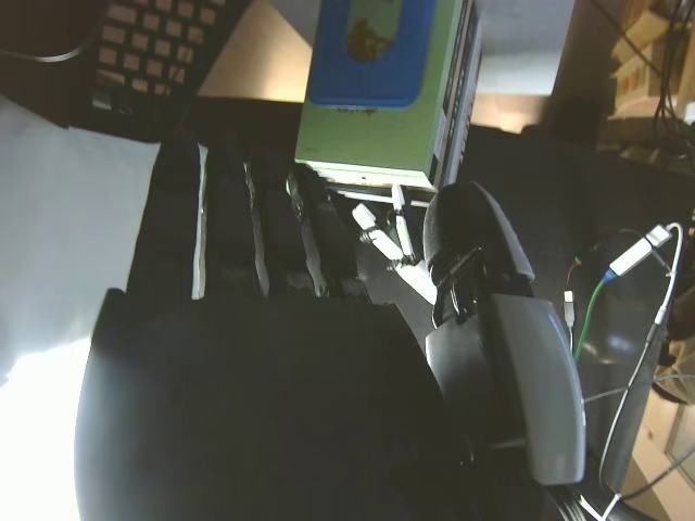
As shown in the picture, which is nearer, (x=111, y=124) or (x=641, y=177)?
(x=111, y=124)

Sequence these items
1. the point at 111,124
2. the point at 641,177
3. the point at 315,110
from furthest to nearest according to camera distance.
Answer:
the point at 641,177, the point at 315,110, the point at 111,124

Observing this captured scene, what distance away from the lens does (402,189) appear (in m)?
0.509

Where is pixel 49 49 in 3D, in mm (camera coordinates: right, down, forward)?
(-156, -119, 174)

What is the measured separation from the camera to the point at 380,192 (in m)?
0.551

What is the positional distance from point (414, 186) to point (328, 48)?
20.4 centimetres

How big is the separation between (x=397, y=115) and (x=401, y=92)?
0.080 feet

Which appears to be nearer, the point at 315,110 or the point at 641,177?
the point at 315,110

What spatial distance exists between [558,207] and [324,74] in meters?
0.849

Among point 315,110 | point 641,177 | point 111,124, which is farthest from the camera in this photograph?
point 641,177

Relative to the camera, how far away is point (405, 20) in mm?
411

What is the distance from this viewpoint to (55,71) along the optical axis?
11.55 inches

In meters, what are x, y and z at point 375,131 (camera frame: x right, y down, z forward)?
(0.020, -0.186, 0.435)

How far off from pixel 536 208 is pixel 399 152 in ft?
2.526

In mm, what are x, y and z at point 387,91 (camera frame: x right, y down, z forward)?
(33, -228, 421)

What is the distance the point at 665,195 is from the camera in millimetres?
1014

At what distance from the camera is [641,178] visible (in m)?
1.019

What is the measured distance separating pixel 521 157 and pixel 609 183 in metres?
0.266

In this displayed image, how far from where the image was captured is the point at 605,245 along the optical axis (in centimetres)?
102.6

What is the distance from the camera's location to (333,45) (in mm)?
448

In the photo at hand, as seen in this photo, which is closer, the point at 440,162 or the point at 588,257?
the point at 440,162

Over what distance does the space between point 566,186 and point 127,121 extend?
107.8 centimetres

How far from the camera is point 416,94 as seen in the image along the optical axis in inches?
16.14
